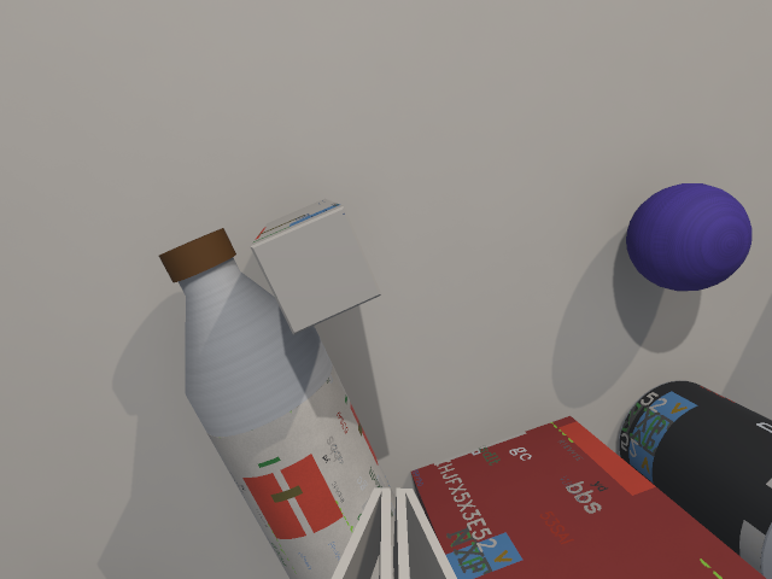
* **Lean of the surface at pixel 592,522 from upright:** 0 degrees
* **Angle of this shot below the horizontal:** 75 degrees
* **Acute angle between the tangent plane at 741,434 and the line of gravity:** 0 degrees
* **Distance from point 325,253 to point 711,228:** 194 mm
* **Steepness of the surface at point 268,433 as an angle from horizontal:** 2 degrees
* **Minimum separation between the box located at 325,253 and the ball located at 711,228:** 150 mm
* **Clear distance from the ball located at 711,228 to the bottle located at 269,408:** 170 mm
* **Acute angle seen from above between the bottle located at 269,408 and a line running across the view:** 68 degrees
